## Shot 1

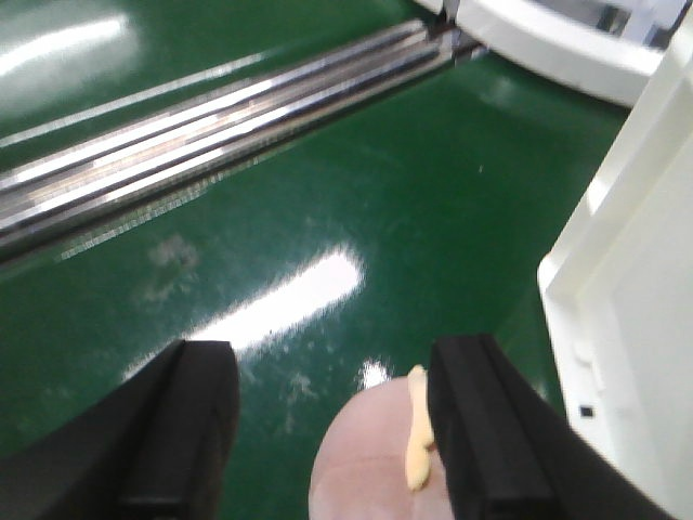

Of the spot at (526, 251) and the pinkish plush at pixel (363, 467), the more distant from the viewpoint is the spot at (526, 251).
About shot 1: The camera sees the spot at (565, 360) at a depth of 31.0 cm.
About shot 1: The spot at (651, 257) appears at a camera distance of 23.8 cm.
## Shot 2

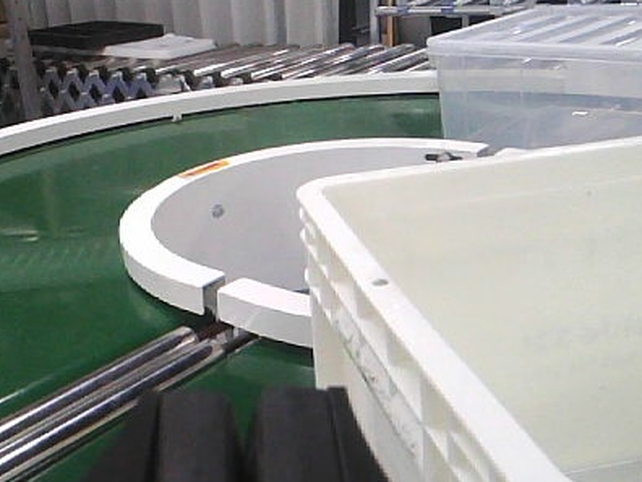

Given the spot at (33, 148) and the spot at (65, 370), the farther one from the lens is the spot at (33, 148).
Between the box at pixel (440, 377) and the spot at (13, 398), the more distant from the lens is the spot at (13, 398).
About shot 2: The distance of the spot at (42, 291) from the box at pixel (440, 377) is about 71.2 cm.
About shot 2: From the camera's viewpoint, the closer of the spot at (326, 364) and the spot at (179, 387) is the spot at (326, 364).
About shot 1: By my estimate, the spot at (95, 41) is 51.9 cm from the camera.
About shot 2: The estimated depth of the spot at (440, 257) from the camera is 46.7 cm.
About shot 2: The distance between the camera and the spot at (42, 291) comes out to 88.0 cm.
